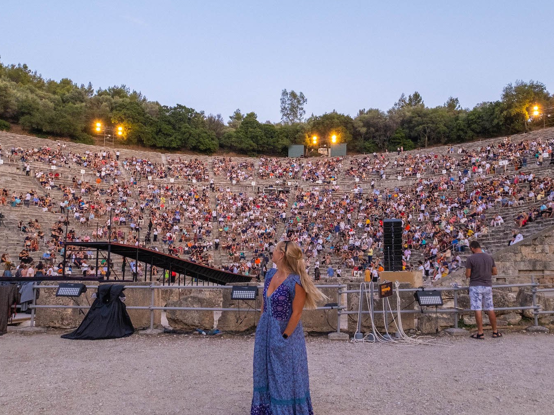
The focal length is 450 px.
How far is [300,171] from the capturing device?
35524mm

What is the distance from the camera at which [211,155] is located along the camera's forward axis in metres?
50.7

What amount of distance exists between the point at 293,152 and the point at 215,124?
11.8 m

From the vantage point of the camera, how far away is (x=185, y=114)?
53.2 m

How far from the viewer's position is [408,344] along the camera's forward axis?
6.52 meters

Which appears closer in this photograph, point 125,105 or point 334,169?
point 334,169

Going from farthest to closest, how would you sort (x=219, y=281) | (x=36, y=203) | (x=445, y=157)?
1. (x=445, y=157)
2. (x=36, y=203)
3. (x=219, y=281)

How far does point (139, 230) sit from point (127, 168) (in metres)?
11.8

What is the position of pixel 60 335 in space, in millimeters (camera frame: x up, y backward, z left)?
(-2062, -7179, 3491)

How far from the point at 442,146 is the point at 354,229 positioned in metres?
25.4

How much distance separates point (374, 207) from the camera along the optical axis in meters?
26.2

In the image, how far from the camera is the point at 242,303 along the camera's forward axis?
7288 millimetres

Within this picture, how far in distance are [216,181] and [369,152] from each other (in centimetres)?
2554

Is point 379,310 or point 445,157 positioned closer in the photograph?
point 379,310

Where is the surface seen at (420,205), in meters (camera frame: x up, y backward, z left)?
(0.07, -24.80, -7.80)

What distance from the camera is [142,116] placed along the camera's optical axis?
5072 cm

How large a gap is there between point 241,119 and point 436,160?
36.8m

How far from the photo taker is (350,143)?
55208 mm

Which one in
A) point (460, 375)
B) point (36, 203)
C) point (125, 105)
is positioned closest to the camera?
point (460, 375)

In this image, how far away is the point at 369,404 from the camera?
3.91 meters

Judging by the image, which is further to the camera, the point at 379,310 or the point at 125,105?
the point at 125,105

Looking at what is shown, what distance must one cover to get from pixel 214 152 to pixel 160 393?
49110 mm

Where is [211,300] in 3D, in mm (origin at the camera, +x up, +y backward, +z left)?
(-1531, -7406, 1079)
